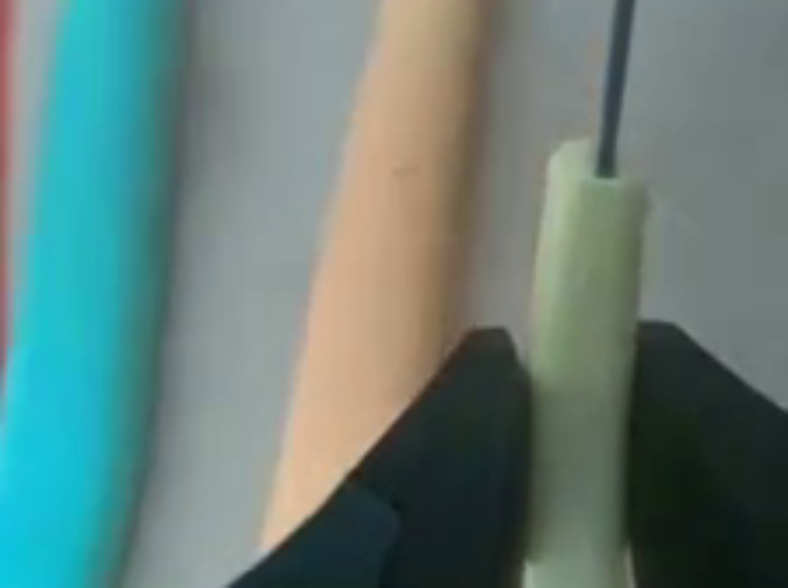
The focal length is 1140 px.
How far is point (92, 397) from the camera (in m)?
0.15
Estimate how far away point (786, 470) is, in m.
0.07
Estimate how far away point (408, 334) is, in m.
0.13
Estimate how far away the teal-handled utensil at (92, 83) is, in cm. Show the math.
Physical size ≈ 1.7 cm
Opposite edges: (46, 75), (177, 98)
Size in the image = sqrt((177 - 46)^2 + (98 - 75)^2) = 133 px
Depth = focal length * physical size / size in the image = 1140 * 1.7 / 133 = 14.6 cm
